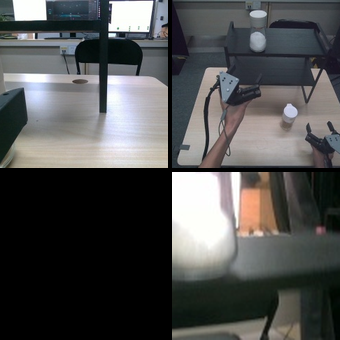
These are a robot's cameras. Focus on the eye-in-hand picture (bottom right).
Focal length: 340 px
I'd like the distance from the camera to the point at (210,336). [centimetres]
135.7 cm

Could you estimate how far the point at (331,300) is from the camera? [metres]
1.653 m

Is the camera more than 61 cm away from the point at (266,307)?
Yes

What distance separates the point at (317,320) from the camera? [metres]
1.589 m

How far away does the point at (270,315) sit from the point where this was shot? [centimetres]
117.8 cm

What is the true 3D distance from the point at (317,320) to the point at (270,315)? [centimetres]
47.9 cm

